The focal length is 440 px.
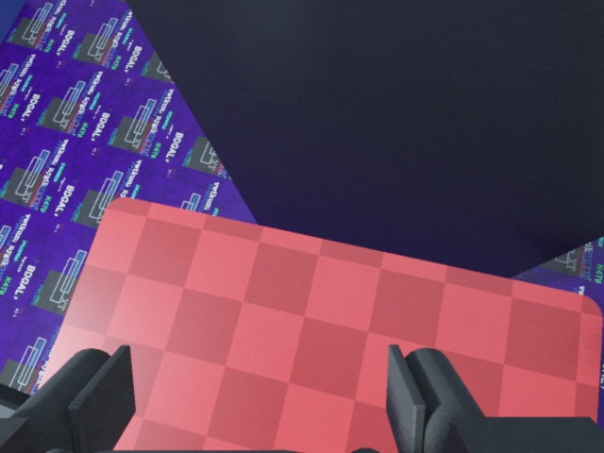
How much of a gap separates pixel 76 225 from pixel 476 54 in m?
1.182

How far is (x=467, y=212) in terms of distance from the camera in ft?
1.964

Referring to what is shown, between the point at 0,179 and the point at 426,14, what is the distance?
1.376 metres

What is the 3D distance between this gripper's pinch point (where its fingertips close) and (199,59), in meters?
0.411

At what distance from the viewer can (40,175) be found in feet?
4.189

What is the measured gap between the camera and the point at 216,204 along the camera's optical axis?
121.0 centimetres

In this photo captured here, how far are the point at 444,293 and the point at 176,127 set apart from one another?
3.894ft

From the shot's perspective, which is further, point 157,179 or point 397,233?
point 157,179

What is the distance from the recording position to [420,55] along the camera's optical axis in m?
0.341

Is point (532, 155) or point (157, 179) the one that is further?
point (157, 179)

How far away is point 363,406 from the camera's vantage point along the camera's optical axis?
22.5 cm

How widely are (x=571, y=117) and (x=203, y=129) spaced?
0.445m

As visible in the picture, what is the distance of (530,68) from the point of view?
0.318 metres

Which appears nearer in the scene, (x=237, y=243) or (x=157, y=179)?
(x=237, y=243)

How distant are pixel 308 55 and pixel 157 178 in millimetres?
957

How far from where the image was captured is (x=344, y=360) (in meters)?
0.232

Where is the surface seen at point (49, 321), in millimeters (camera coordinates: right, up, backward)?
(-662, -249, -1152)

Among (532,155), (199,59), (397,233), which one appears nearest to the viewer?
(532,155)

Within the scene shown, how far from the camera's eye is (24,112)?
1342 millimetres

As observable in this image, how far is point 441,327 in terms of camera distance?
233 mm

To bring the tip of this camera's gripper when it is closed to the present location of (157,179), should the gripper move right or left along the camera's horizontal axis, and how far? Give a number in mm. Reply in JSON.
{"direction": "left", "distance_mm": 401}

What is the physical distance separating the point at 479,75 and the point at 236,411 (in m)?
0.296

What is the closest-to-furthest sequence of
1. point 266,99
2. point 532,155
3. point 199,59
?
point 532,155
point 199,59
point 266,99

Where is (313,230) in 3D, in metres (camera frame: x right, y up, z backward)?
(0.026, -0.009, -0.952)

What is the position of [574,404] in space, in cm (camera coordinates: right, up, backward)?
(13.5, -8.8, -21.8)

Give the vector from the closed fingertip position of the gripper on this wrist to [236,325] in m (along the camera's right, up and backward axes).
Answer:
(-0.026, -0.018, -0.137)
